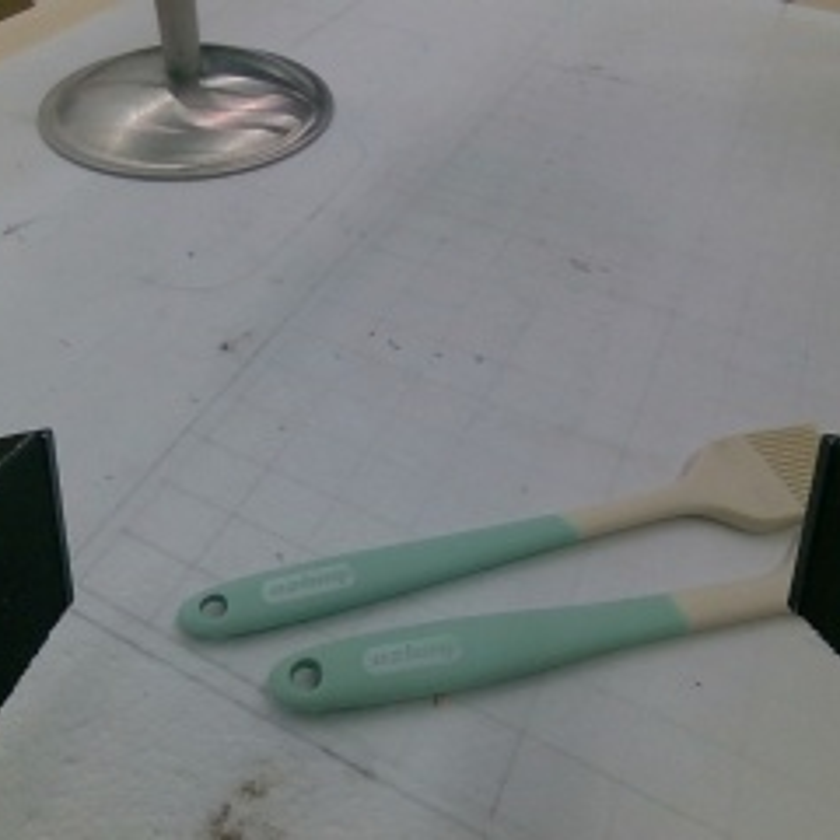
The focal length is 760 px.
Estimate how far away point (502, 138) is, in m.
0.38
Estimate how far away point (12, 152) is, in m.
0.36
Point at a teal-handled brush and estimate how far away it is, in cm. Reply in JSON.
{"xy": [453, 656], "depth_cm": 18.9}
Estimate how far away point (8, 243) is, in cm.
30.7
